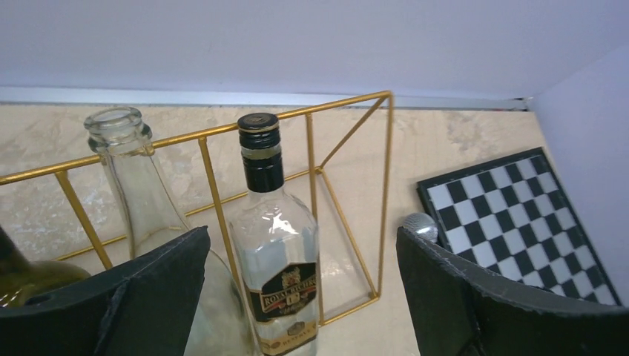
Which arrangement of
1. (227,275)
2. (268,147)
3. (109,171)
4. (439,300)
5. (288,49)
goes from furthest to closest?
(288,49) > (227,275) > (268,147) > (109,171) > (439,300)

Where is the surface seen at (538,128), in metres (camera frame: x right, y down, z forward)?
(0.461, -0.110, 0.665)

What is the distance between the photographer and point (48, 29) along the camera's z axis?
0.337 meters

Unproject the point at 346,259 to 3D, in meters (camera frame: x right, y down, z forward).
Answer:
(0.037, 0.110, 0.445)

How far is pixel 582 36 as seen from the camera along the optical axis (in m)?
0.515

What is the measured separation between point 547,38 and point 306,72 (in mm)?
391

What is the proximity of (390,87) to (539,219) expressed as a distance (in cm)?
35.0

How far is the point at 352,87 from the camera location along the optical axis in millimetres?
537

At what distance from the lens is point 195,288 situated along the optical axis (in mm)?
129

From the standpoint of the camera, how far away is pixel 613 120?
1.888 ft

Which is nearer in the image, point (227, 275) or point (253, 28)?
point (227, 275)

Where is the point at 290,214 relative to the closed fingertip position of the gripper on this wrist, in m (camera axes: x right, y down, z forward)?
(-0.015, 0.002, 0.104)

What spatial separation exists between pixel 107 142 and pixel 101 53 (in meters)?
0.281

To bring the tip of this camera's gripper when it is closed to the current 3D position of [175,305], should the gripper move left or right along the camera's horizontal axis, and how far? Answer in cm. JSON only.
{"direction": "left", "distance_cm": 4.2}

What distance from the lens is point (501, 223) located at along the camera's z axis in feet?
1.724

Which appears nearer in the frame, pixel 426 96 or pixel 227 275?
pixel 227 275

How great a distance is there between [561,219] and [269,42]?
0.586 meters

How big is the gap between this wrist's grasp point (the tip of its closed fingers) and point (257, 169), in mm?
92

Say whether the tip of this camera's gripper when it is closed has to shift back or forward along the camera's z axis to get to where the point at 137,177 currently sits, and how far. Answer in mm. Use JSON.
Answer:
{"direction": "forward", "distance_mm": 41}

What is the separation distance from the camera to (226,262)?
399 millimetres

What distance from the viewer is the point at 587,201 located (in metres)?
0.614

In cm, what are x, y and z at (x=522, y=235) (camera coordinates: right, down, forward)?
(34.2, 9.2, 53.2)

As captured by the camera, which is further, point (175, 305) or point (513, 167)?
point (513, 167)

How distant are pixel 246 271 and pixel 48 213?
26.7 centimetres

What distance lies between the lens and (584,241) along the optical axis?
1.886 feet

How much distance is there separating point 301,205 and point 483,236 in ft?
1.220

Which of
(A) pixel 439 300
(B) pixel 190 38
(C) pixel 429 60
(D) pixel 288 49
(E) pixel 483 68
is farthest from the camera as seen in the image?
(E) pixel 483 68
